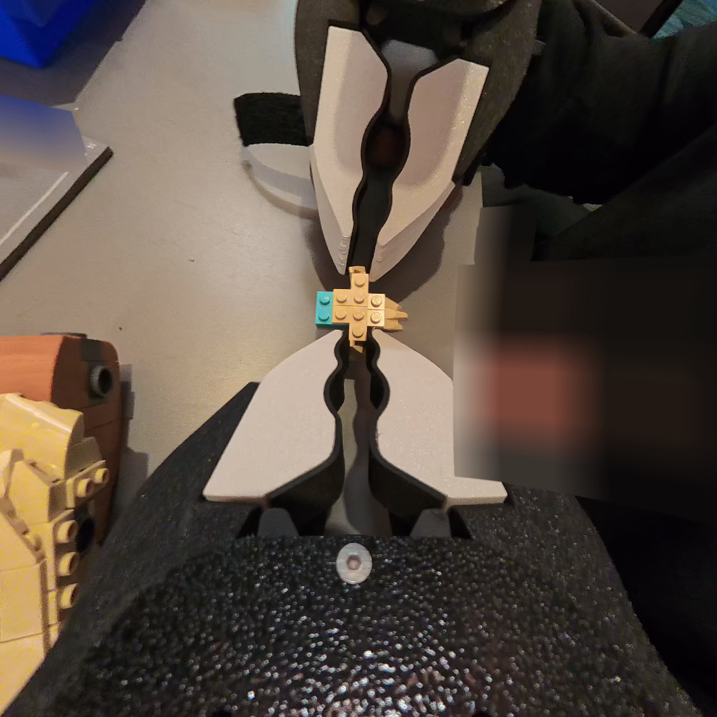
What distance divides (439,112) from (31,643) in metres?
0.205

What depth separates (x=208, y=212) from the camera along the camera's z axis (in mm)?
172

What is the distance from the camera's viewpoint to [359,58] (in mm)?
119

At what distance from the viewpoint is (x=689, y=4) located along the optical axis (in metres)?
2.368

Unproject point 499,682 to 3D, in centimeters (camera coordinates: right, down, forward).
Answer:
(1.8, 4.1, 3.8)

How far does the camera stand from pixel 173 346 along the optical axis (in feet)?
0.470

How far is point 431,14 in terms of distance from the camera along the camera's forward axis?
114 mm

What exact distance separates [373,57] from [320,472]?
15.4 cm

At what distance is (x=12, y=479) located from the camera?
7.3 cm

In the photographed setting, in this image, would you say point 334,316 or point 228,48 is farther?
point 228,48

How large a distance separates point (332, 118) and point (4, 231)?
0.517ft

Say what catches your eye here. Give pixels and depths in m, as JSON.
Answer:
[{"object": "small tan-and-teal toy-brick cross", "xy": [359, 310], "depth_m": 0.137}]

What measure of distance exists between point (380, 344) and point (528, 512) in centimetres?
6.9

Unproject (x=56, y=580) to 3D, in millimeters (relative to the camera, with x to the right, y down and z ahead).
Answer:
(-75, 55, 75)

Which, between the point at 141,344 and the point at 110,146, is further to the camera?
the point at 110,146

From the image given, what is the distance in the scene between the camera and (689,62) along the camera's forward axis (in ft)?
0.740

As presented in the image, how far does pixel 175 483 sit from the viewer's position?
0.213 feet

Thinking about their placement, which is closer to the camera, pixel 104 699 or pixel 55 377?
pixel 104 699
